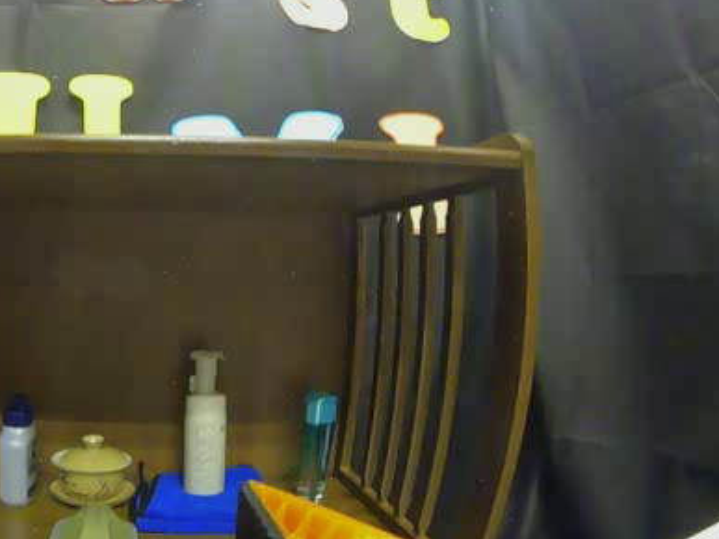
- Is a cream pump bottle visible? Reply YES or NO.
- YES.
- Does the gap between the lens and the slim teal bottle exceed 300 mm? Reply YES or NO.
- YES.
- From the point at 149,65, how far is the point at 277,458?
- 912 mm.
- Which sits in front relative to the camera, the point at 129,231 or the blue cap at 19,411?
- The blue cap at 19,411.
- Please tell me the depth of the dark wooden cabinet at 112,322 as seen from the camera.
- 640 mm.
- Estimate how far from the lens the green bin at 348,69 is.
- I can't spot any green bin.
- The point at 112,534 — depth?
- 422 mm.
